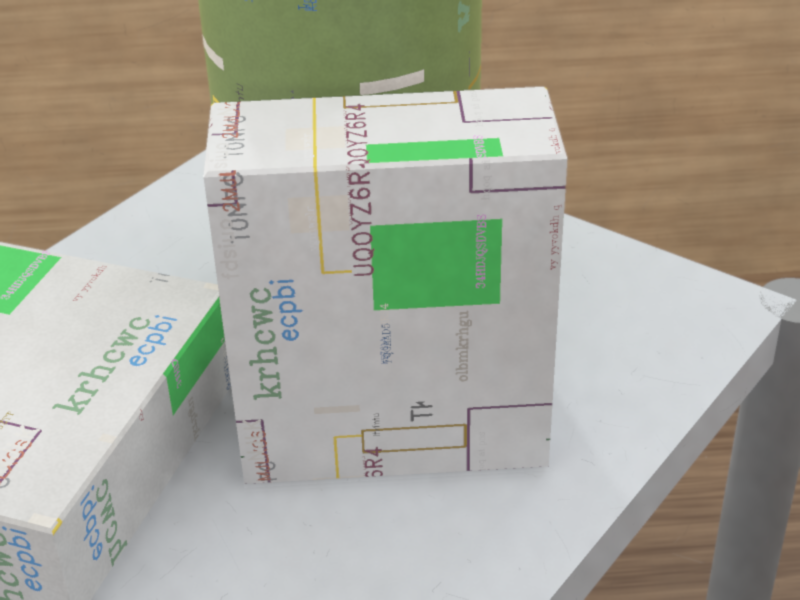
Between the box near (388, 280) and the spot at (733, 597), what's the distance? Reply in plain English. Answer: It's about 8.0 in.
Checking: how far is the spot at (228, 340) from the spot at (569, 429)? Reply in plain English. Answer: Best guess: 3.5 in.
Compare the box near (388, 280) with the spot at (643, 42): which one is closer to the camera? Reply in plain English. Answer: Pretty sure it's the box near (388, 280).
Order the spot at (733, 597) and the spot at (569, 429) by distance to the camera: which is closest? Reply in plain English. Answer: The spot at (569, 429) is closest.
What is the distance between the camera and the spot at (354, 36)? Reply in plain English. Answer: It's roughly 11.3 in from the lens.
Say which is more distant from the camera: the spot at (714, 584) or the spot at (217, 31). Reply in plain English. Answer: The spot at (714, 584), I'd say.
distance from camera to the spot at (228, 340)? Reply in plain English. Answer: Roughly 11.2 in.
